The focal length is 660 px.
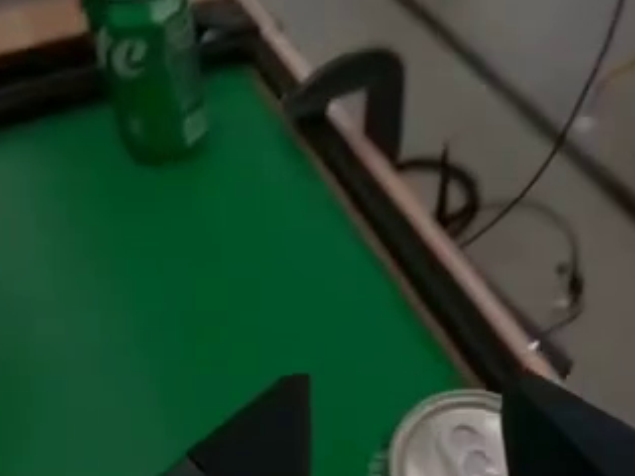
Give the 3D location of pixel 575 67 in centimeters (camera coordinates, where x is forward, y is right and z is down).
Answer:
(210.6, 81.9, -53.7)

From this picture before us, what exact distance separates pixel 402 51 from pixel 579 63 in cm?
56.7

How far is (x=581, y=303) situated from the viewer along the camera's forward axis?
1473 mm

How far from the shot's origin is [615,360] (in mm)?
1369

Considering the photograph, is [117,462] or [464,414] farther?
[117,462]

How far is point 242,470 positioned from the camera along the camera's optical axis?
2.76 inches

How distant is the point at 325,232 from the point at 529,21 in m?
2.13

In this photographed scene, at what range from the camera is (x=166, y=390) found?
354mm

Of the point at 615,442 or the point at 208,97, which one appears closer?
the point at 615,442

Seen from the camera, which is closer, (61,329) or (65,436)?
(65,436)

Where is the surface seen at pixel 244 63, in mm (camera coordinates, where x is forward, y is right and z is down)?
(558, -60, -143)

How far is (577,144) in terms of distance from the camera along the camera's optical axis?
185.2 centimetres

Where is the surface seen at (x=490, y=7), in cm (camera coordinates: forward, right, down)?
(235.8, 61.0, -80.7)

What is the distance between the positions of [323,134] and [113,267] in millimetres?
173

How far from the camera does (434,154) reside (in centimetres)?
183.3

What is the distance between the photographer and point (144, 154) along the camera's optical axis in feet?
1.54

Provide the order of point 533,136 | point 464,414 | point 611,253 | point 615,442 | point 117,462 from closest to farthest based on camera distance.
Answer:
point 615,442, point 464,414, point 117,462, point 611,253, point 533,136

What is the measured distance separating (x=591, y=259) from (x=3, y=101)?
139.5 centimetres

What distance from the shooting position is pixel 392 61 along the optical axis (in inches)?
19.71

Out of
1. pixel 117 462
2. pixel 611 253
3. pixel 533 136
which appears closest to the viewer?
pixel 117 462

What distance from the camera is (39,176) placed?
0.47 meters

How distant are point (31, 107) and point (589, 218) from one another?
1.46m

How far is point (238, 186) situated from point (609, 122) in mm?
1744
